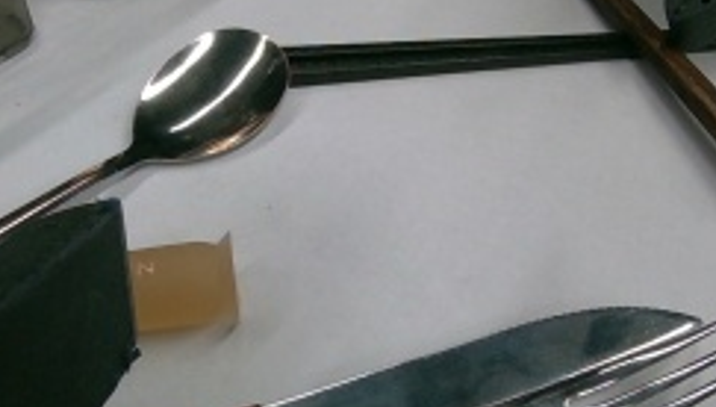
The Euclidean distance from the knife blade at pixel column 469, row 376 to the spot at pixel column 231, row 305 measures 0.055 m.
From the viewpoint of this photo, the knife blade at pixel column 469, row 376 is 0.141 m away.
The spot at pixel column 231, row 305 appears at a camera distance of 0.146 m.
